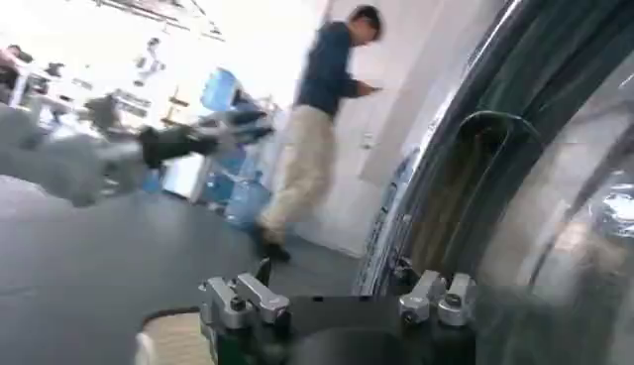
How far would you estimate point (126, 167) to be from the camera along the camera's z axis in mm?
458

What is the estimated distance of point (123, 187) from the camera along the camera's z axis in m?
0.47

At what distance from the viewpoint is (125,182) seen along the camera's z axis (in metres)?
0.46
